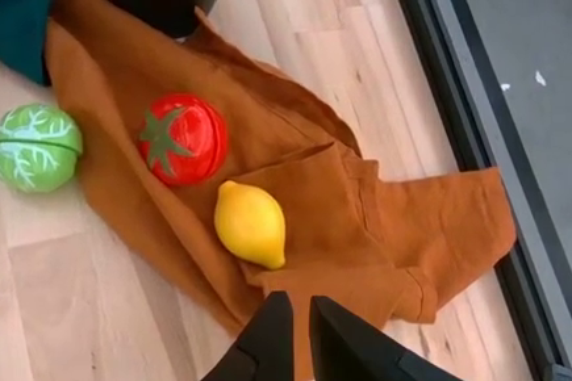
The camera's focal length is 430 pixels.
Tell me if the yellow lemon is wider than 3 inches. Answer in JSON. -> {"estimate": false}
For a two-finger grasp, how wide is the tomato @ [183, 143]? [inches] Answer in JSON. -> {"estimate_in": 2.0}
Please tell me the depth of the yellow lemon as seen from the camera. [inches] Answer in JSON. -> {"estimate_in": 10.2}
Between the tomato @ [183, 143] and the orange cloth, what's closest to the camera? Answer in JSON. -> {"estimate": "tomato"}
